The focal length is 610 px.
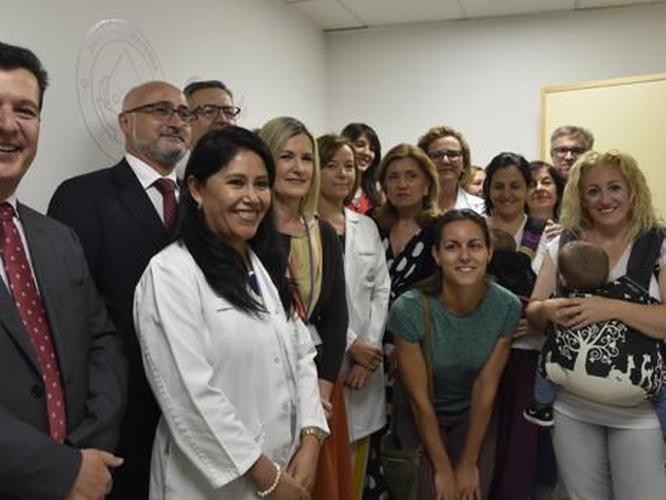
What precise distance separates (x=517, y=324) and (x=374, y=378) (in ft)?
1.97

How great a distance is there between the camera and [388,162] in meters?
2.69

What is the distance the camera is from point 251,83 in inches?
149

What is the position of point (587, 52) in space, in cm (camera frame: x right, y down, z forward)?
(186, -144, 436)

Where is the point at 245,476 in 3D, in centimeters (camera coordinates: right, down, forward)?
(-21, 54, 146)

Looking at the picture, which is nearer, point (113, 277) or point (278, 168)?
point (113, 277)

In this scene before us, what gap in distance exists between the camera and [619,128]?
13.4 feet

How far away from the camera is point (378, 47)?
488cm

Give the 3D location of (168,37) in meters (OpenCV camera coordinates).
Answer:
(-0.81, -1.04, 3.00)

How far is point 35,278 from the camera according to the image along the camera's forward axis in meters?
1.38

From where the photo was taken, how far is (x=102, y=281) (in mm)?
1786

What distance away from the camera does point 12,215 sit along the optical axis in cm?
139

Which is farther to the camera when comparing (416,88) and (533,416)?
(416,88)

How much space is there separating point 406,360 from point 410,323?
14 cm

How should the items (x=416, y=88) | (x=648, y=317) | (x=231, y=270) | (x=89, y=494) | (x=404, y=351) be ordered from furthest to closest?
(x=416, y=88) > (x=404, y=351) > (x=648, y=317) > (x=231, y=270) > (x=89, y=494)

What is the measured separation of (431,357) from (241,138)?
1089mm

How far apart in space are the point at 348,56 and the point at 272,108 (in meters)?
1.24

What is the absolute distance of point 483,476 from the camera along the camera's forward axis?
2.24 meters

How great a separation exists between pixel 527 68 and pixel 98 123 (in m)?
3.23

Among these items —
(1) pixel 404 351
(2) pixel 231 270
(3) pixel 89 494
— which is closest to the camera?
(3) pixel 89 494

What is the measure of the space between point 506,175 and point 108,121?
1768 millimetres

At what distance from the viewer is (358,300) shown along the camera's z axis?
8.02 ft

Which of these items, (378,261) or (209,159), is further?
(378,261)
